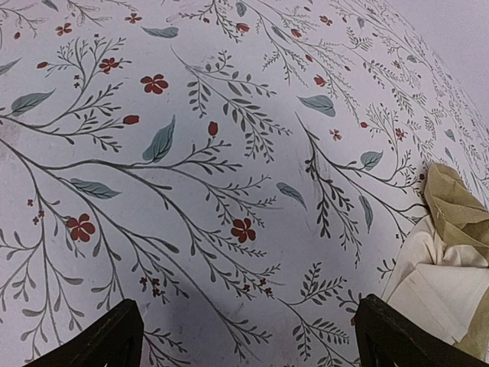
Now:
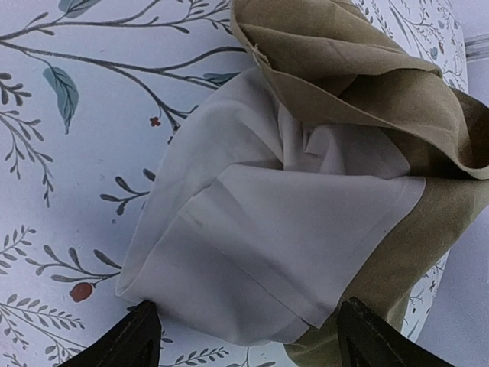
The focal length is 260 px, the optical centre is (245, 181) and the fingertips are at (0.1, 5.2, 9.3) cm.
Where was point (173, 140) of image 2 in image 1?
[402, 247]
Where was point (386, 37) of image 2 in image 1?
[477, 200]
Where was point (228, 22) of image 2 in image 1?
[417, 190]
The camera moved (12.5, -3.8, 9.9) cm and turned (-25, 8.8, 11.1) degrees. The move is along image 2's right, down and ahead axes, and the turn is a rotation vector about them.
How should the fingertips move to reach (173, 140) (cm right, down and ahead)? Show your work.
Same point in image 1: (402, 247)
Lens distortion: too large to triangulate
Estimated depth: about 9.8 cm
Right of the camera = (x - centre x) * depth / focal length = (173 - 245) * 9.8 / 260 = -2.7 cm
Down from the camera = (y - centre y) * depth / focal length = (140 - 181) * 9.8 / 260 = -1.5 cm
Offset = (right, down, depth) - fingertips = (-2.7, -1.5, 9.8) - (0.1, 5.2, 9.3) = (-2.8, -6.7, 0.5) cm
Between the fingers? no
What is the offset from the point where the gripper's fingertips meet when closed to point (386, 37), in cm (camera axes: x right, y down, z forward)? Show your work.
Same point in image 1: (477, 200)
Lens distortion: too large to triangulate
Estimated depth: about 11.0 cm
Right of the camera: about 7.5 cm
Down from the camera: about -7.7 cm
Offset = (right, down, depth) - fingertips = (7.5, -7.7, 11.0) - (0.1, 5.2, 9.3) = (7.4, -12.9, 1.7) cm
Between the fingers? no
